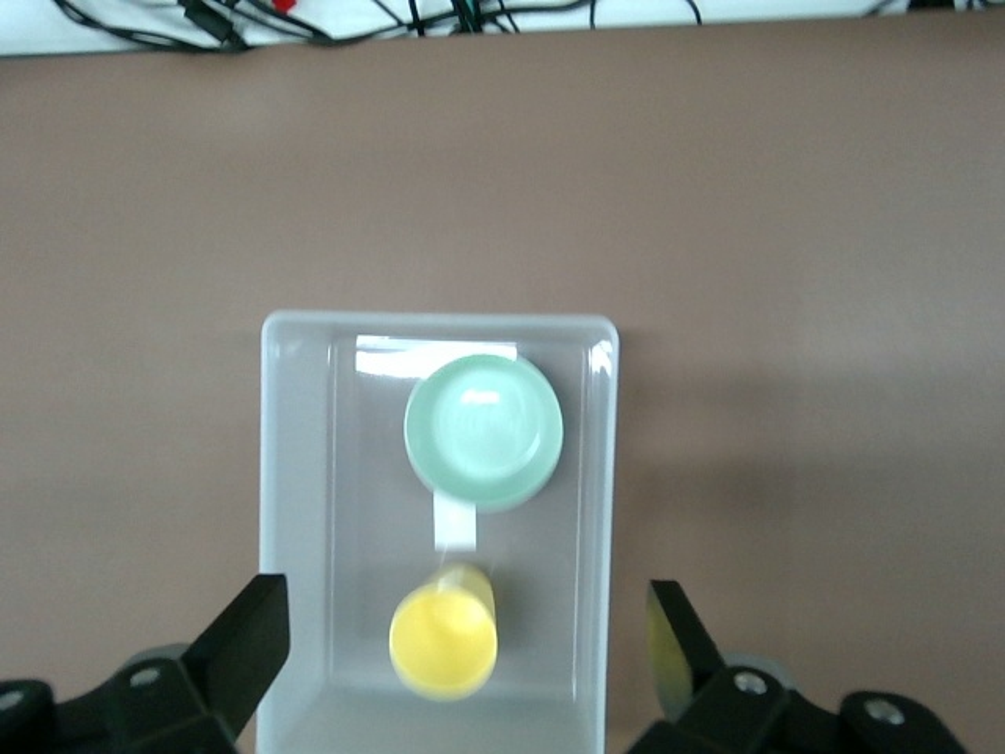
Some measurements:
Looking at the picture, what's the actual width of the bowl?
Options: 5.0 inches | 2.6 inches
5.0 inches
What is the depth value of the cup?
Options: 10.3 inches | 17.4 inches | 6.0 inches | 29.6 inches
17.4 inches
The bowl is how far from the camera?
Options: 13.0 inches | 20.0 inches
20.0 inches
